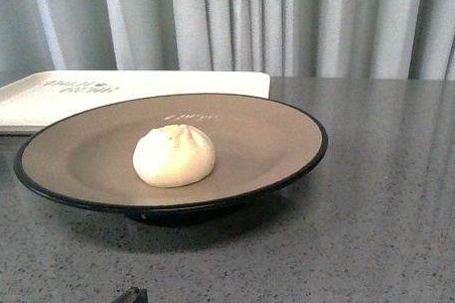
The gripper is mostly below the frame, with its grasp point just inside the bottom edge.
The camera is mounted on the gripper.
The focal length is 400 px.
* **distance camera to the plate seen at (x=268, y=142):** 14 inches
